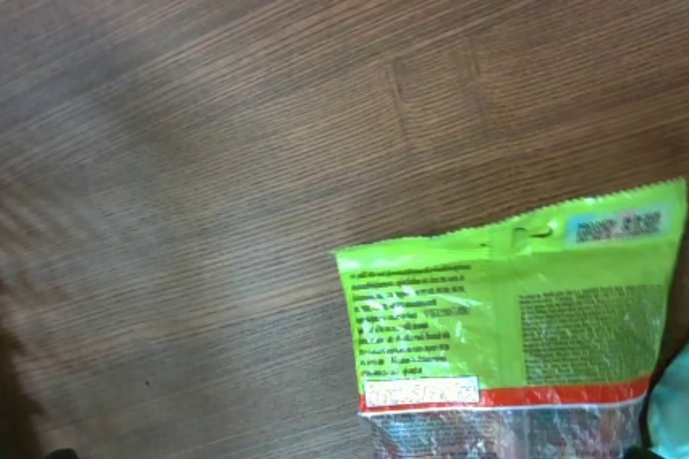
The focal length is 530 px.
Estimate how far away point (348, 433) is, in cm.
26.5
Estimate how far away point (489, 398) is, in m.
0.22
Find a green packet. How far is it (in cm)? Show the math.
Position in the image: (508, 309)
Edges: (361, 411), (651, 371)
Size in the image = √((651 - 361)² + (411 - 371)²) = 293 px
Physical size ≈ 12.3 cm
Distance = focal length × physical size / size in the image = 530 × 12.3 / 293 = 22.2 cm
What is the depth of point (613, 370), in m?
0.21
